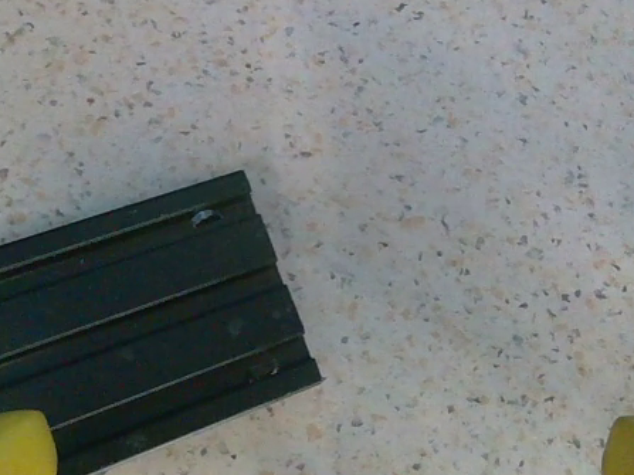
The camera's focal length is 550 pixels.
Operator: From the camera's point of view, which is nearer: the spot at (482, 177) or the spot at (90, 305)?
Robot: spot at (90, 305)
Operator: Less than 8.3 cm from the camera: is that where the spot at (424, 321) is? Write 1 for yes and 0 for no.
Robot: 0
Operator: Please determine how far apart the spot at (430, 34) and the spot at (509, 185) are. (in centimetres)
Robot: 5.8
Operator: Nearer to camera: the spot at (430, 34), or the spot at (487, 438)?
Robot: spot at (487, 438)
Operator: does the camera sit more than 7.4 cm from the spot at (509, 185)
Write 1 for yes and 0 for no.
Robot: 1
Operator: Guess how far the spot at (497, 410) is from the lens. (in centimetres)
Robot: 16.3
